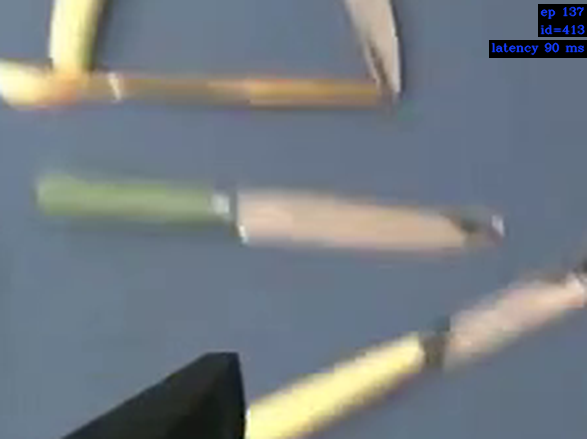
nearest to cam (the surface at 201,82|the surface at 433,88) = the surface at 433,88
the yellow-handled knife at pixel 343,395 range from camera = 34.0 centimetres
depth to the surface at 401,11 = 35.1 centimetres
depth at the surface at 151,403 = 8.9 centimetres
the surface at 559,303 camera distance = 30.7 centimetres
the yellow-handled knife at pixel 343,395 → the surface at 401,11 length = 15.8 centimetres
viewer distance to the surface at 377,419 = 33.8 centimetres
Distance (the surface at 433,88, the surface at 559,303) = 10.0 centimetres
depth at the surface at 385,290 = 34.3 centimetres
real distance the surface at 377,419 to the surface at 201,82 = 17.0 centimetres
